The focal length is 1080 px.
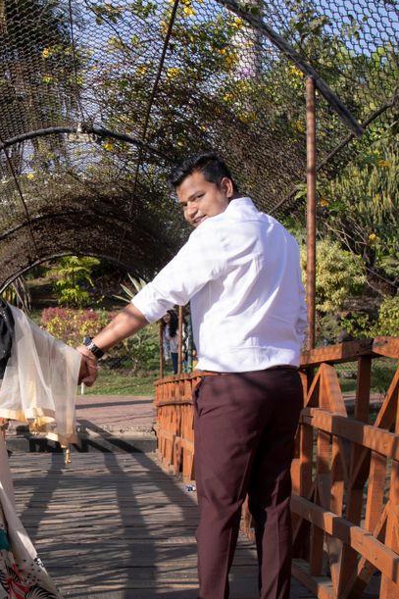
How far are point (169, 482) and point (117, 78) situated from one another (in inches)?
121

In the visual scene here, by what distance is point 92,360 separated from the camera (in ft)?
11.1

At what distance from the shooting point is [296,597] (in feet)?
13.6

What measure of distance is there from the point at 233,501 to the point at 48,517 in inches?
126

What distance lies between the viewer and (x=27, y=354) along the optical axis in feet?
10.5

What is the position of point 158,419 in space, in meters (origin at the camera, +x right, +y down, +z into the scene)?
(-0.47, 1.35, 12.13)

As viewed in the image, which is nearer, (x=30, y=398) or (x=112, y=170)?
(x=30, y=398)

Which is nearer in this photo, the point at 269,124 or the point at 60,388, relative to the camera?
the point at 60,388

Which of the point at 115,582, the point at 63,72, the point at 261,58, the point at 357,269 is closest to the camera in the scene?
the point at 115,582

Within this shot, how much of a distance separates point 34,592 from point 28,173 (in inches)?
346

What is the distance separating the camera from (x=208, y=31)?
7034 mm

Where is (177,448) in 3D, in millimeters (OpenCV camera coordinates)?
(-192, 1326, 9540)

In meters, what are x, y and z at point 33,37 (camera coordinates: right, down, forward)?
(-1.20, -1.87, 7.83)

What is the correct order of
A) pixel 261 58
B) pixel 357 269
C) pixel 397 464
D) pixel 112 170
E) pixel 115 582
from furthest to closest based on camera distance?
pixel 357 269 > pixel 112 170 > pixel 261 58 > pixel 115 582 > pixel 397 464

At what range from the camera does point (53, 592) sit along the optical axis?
132 inches

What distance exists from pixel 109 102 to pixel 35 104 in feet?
2.18

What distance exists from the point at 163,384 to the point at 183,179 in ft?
25.7

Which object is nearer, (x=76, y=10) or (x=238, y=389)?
(x=238, y=389)

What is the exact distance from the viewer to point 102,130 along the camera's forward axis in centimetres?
933

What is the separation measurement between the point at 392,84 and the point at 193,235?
3.11 metres

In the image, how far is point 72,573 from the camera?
4.58 m

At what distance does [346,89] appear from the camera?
606 centimetres

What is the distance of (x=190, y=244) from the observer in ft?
10.7
